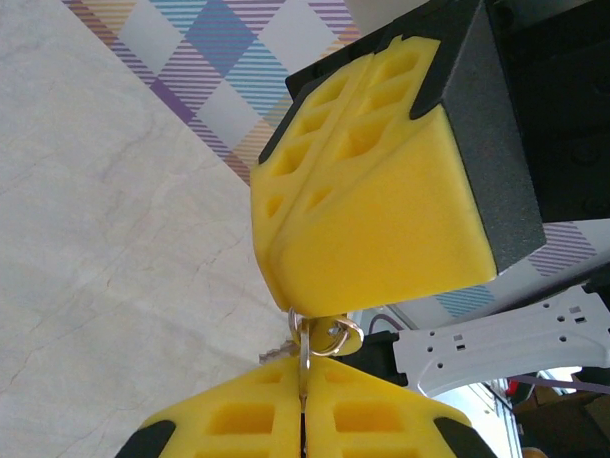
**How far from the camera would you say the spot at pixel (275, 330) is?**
About 523 mm

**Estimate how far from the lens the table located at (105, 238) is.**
About 421 mm

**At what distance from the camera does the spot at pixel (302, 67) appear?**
About 599 mm

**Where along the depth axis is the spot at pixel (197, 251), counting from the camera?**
About 503 mm

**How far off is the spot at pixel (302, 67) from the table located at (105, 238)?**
About 378 mm

